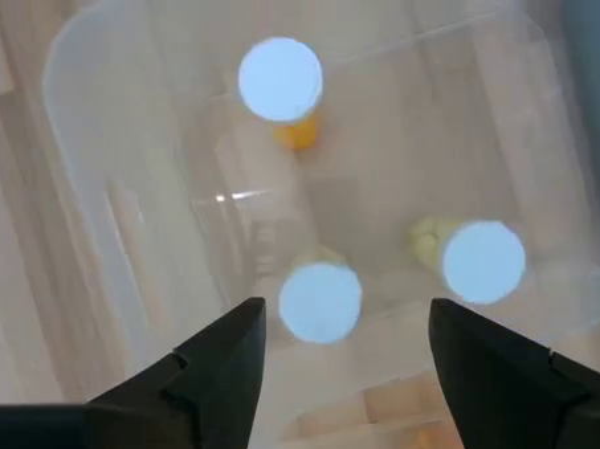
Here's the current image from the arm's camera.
What lateral offset do the fingertips have to make up to be aligned with the white cap at pixel <281, 74>? Use a full sentence.
Answer: The TCP must translate sideways to align with the white cap at pixel <281, 74>, by 2.0 centimetres left.
Ignoring left-right and up-down, how far ahead of the fingers along the gripper's pointing direction is the white cap at pixel <281, 74>? Use a full sentence.
Answer: Projected onto the approach axis, the distance from the fingertips to the white cap at pixel <281, 74> comes to 4.3 centimetres.
For the gripper to line up with the white cap at pixel <281, 74>, what vertical move in the tool frame is needed? Use a full sentence.
Answer: The up/down move of the end effector in its own frame that lines it up with the white cap at pixel <281, 74> is 5.7 centimetres up.
